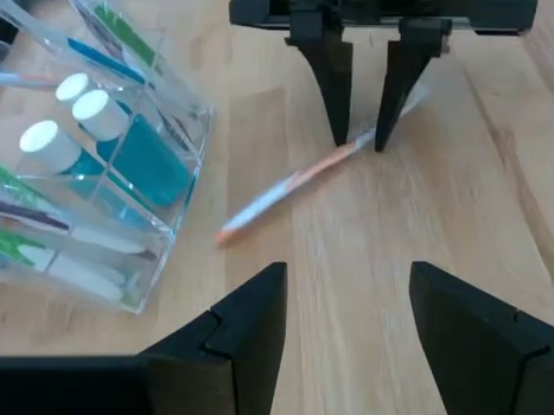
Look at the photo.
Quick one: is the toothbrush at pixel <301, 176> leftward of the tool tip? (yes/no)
yes

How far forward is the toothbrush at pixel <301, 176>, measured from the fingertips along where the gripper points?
165 mm along the approach axis.

